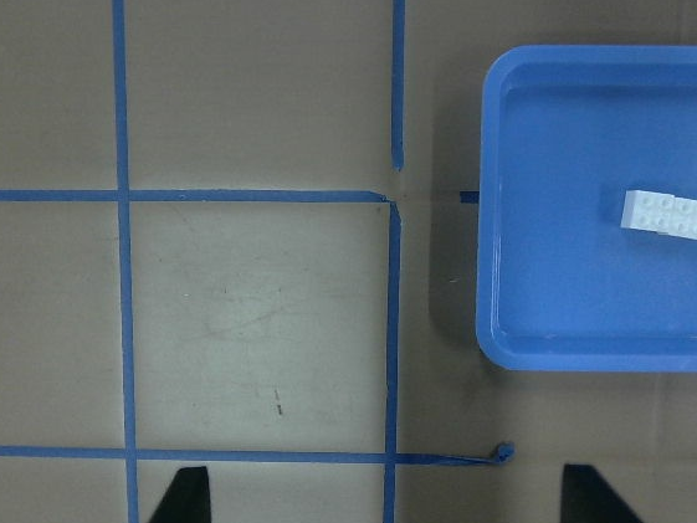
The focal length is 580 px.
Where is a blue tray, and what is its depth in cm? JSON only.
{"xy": [590, 123], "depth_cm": 49.3}
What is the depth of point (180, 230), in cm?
51.4
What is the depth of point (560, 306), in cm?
51.1
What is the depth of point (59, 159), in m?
0.510
